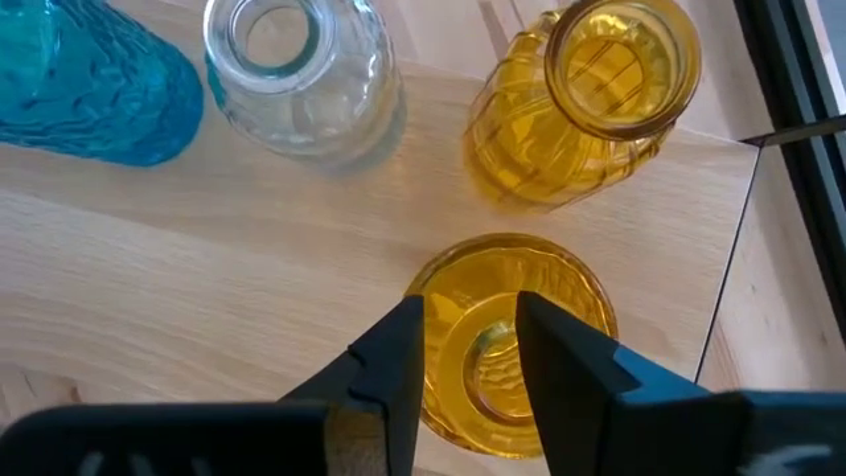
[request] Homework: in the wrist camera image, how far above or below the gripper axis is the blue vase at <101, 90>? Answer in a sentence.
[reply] In the end effector frame, the vertical misalignment between the approach axis and the blue vase at <101, 90> is 2.0 inches up.
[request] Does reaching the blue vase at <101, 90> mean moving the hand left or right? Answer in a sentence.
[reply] In the photo, the blue vase at <101, 90> is found to the left of the gripper.
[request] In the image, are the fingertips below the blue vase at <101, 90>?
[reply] Yes.
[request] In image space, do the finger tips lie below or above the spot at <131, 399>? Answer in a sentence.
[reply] The finger tips appear above the spot at <131, 399> in the image.
